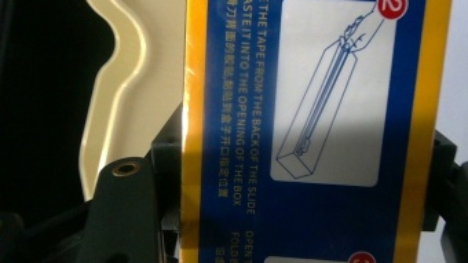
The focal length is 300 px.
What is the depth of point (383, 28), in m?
0.065
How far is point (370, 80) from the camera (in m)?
0.067
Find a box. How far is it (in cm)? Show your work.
Position in the image: (318, 15)
Edges: (184, 98), (436, 104)
Apparent size = √((436 − 184)² + (104 − 98)²) = 252 px
Physical size ≈ 5.7 cm
Distance from the camera = focal length × physical size / apparent size = 300 × 5.7 / 252 = 6.8 cm
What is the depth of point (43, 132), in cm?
96.5
